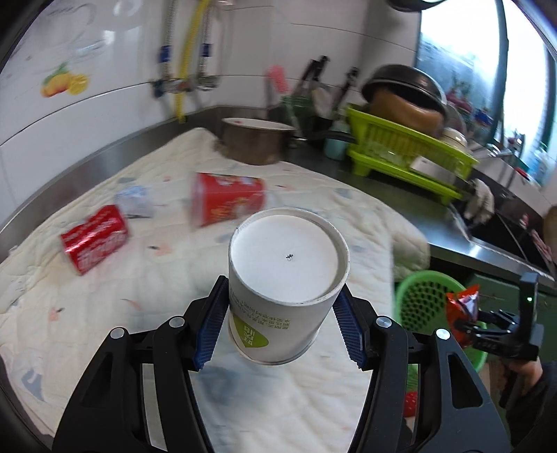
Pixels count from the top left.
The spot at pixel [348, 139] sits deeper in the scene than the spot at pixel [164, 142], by 2.9 inches.
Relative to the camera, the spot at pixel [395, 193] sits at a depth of 20.3 inches.
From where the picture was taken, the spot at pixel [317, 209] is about 15.3 inches away.
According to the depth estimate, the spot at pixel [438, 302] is 15.5 inches from the camera.
